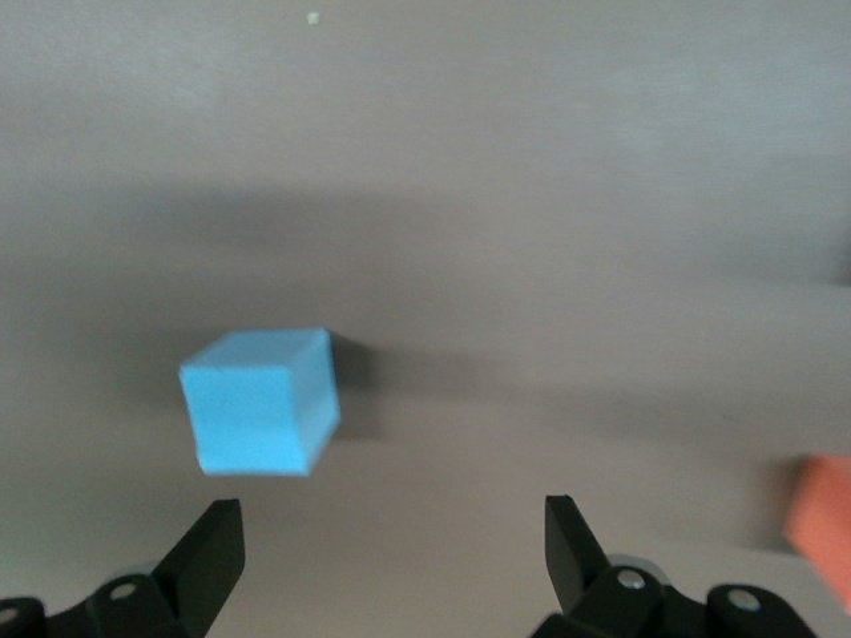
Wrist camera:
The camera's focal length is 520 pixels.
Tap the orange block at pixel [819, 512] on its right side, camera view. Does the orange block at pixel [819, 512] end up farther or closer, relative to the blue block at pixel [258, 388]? Closer.
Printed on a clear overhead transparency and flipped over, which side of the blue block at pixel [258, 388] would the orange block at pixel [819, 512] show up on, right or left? Left.
